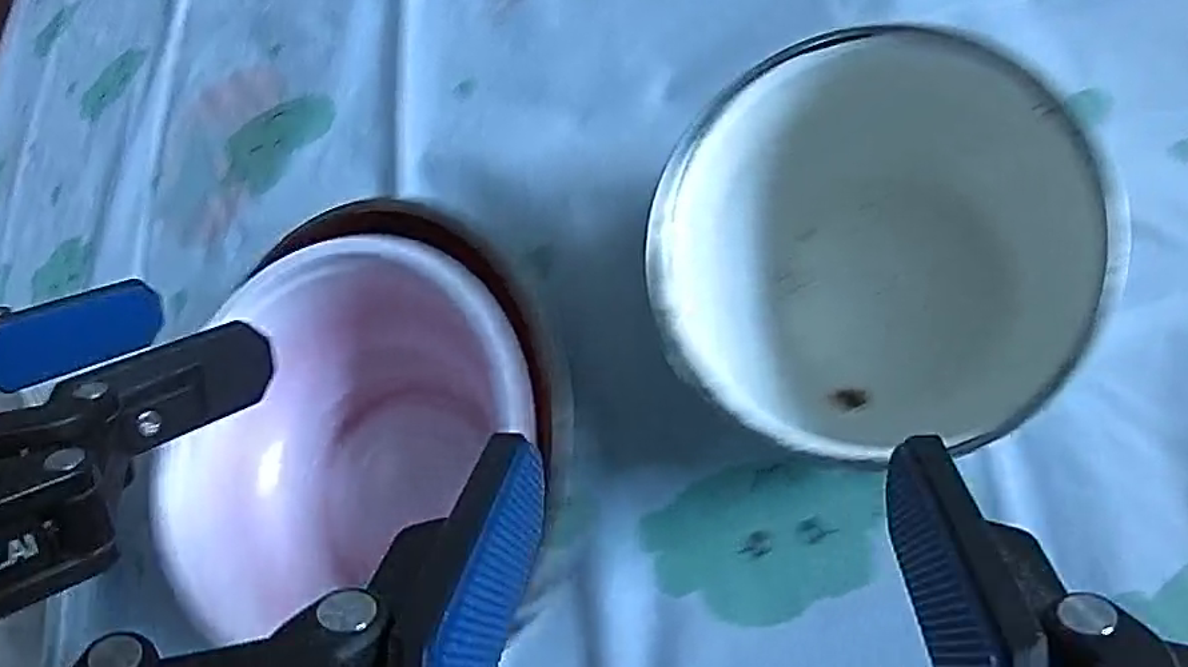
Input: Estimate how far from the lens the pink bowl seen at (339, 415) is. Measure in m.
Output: ~0.233 meters
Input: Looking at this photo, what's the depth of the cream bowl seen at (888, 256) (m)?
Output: ~0.224 meters
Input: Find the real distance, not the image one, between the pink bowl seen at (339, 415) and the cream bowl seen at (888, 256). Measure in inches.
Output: ~6.8 inches
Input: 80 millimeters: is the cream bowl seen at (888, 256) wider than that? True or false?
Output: True
